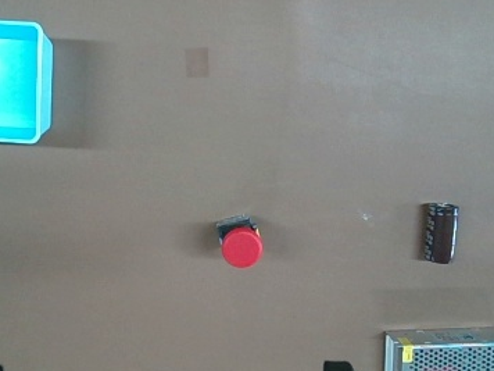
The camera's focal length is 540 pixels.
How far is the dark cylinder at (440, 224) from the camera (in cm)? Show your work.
Physical span ≈ 6.3 cm
Endpoints: (440, 203), (440, 263)
Apparent span = 263 - 203 = 60 px
Distance = focal length * physical span / apparent span = 540 * 6.3 / 60 = 56.7 cm
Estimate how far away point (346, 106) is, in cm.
56.9
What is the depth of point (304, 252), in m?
0.588
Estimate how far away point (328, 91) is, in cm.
56.6
